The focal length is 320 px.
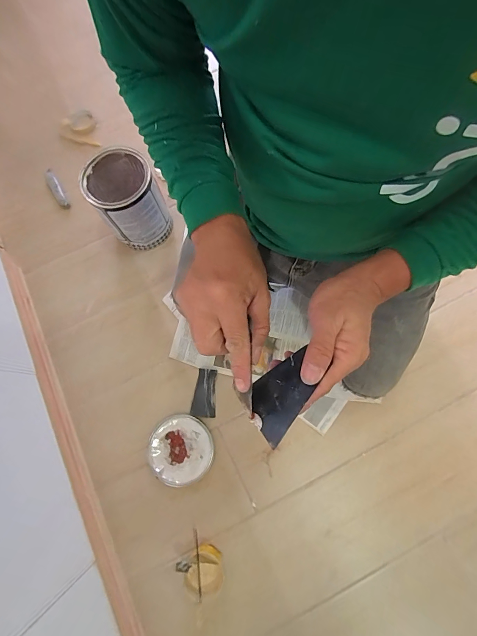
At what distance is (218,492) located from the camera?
2.294 feet

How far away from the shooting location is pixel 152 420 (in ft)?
2.506

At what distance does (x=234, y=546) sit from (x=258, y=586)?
0.082m

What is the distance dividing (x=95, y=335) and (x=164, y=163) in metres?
0.596

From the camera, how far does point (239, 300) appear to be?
27.5cm

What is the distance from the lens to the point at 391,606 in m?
0.641

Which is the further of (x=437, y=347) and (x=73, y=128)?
(x=73, y=128)

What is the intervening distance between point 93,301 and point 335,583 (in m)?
0.858

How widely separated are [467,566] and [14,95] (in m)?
2.020

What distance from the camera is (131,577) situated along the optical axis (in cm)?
65.8

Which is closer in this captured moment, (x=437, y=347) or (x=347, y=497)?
(x=347, y=497)

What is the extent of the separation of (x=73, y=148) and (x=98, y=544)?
1081 millimetres

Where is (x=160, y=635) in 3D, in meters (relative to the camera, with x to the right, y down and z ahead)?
(-0.154, 0.625, 0.621)

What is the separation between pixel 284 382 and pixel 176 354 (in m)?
0.517

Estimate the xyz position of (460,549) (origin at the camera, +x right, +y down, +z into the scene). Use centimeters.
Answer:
(45.7, 47.7, 65.1)

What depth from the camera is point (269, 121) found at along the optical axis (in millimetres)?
284

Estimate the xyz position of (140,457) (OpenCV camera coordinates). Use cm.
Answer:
(-23.0, 32.5, 73.7)

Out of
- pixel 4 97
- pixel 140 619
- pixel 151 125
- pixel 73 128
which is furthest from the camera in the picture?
pixel 4 97

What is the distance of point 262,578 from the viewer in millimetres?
642

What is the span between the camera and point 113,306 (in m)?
0.843

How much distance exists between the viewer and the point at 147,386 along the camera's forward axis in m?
0.781

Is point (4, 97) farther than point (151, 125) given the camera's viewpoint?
Yes

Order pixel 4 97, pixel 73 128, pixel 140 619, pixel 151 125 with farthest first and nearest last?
pixel 4 97
pixel 73 128
pixel 140 619
pixel 151 125
